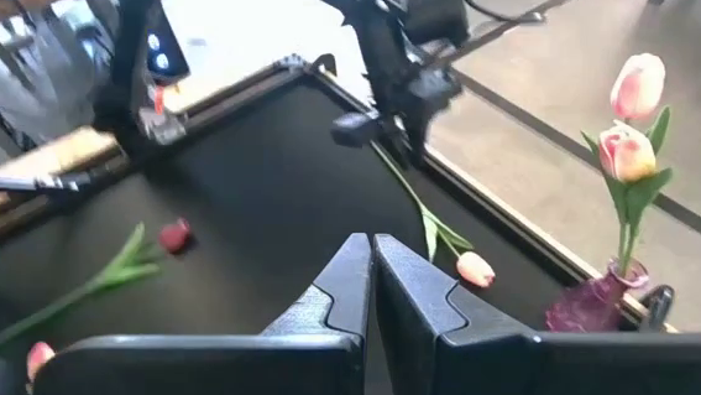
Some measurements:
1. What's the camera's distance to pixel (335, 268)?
~8.3 cm.
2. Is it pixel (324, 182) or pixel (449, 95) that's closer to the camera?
Pixel (449, 95).
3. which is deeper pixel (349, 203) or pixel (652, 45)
Pixel (652, 45).
